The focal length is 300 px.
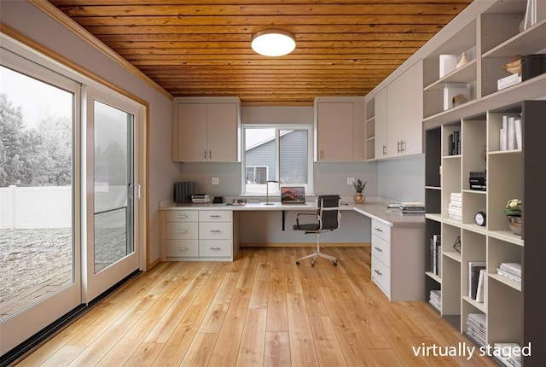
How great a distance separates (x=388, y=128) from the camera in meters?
3.63

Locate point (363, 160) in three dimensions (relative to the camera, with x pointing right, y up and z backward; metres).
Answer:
(1.38, 0.36, -4.58)

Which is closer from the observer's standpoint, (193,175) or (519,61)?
(519,61)

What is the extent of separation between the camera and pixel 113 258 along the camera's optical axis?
3066 millimetres

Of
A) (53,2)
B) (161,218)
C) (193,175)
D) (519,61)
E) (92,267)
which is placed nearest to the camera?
(519,61)

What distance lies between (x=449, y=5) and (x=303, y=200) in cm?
297

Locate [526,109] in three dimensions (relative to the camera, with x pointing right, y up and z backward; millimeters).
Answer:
(1346, 391, -1599)

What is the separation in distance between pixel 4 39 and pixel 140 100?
1.69 m

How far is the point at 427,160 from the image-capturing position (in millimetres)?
2674

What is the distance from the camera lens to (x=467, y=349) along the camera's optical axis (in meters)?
2.00

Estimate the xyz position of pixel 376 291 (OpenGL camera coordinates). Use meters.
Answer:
(1.04, -1.08, -3.02)

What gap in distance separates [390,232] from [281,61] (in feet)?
6.72

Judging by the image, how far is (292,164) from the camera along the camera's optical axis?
5.04 meters

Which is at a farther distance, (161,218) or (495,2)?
(161,218)

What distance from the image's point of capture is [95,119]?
2797mm

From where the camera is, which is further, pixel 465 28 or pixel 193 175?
pixel 193 175

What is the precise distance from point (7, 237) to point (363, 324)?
254 cm

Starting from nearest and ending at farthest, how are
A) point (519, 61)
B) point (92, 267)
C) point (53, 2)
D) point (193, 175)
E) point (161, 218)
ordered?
point (519, 61) → point (53, 2) → point (92, 267) → point (161, 218) → point (193, 175)

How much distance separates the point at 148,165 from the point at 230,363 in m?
2.59

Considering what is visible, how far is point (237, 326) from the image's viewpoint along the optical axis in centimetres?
231

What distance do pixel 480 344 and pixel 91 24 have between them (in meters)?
3.68

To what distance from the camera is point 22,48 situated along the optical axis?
1914 millimetres

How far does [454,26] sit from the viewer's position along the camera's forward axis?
235cm
